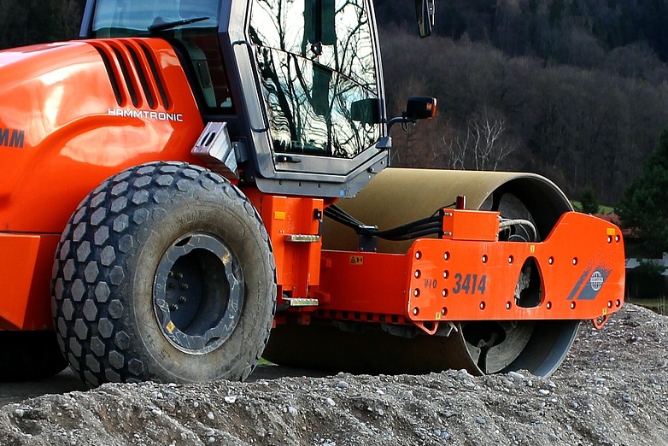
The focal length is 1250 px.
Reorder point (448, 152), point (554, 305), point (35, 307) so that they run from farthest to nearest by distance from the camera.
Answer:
point (448, 152) > point (554, 305) > point (35, 307)

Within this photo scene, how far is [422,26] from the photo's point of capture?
29.9 feet

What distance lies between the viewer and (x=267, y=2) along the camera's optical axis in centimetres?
836

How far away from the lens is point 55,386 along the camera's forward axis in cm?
830

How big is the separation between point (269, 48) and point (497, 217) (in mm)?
2292

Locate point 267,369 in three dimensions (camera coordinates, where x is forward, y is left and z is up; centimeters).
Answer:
(1065, 57, -125)

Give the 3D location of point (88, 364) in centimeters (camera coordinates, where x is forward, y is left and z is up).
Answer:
(690, 137, -79)

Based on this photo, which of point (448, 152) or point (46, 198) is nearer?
point (46, 198)

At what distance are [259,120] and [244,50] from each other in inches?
18.2

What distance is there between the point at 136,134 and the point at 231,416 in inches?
78.9

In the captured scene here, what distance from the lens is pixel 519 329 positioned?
1064cm

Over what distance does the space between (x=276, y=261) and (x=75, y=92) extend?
1.88m

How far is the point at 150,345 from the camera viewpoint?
6.92 meters

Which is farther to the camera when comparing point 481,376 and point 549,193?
point 549,193

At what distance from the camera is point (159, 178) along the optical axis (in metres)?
7.10

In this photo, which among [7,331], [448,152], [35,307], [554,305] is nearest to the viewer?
[35,307]

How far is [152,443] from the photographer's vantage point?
19.6ft

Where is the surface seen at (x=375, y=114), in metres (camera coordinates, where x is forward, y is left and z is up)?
(9.36, -0.31, 0.82)

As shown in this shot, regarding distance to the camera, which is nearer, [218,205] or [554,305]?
[218,205]

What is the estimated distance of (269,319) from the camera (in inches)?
303

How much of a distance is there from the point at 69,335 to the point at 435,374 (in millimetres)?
2765

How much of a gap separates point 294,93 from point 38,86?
2048 millimetres

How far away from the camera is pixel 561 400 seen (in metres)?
8.42
